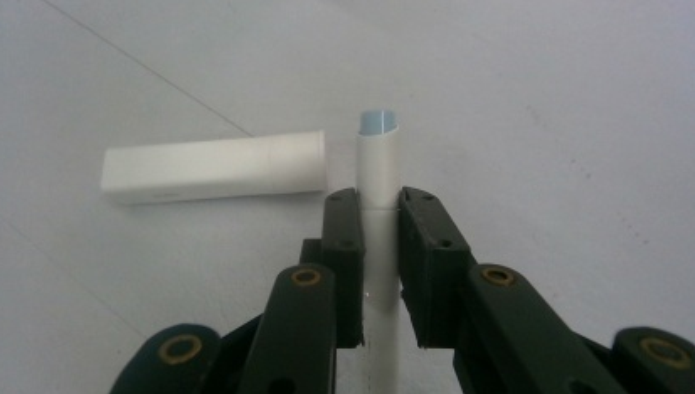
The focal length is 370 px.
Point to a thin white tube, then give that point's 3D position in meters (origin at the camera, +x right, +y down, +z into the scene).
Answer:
(379,157), at (0.008, -0.010, 0.093)

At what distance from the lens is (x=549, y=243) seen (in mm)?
154

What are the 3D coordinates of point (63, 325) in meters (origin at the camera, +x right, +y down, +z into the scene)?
(-0.112, 0.051, 0.142)

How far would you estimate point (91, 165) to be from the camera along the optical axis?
6.40 inches

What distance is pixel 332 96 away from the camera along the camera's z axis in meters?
0.174

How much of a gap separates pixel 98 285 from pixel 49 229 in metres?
0.034

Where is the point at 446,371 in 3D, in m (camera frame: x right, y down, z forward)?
(0.038, 0.066, 0.139)

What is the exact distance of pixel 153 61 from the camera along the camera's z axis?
0.588ft

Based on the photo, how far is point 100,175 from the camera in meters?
0.161

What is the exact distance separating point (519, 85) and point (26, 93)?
0.237 metres

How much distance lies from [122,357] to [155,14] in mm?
165

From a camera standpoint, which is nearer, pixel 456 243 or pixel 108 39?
pixel 456 243

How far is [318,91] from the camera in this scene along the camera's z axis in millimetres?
175

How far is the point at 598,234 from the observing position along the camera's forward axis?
0.156 meters

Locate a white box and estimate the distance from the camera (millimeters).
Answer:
[216, 167], 140 millimeters

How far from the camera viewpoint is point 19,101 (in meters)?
0.172

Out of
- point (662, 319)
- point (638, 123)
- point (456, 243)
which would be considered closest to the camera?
point (456, 243)

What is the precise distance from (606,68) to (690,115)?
43mm

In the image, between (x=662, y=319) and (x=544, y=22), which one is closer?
(x=662, y=319)
